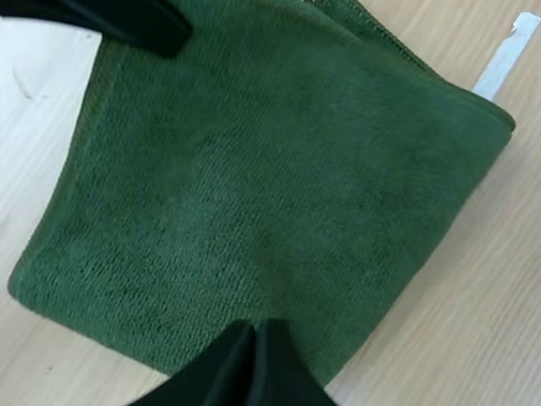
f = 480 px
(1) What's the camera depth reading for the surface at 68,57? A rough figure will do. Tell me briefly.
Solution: Depth: 0.33 m.
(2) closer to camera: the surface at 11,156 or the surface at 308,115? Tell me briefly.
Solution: the surface at 308,115
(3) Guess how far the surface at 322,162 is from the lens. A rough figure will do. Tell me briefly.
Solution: Around 0.23 m.
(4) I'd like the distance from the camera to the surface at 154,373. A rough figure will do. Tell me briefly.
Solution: 0.27 m.
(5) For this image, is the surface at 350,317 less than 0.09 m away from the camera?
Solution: no
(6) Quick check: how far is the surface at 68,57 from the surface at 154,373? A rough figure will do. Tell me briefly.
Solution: approx 0.21 m
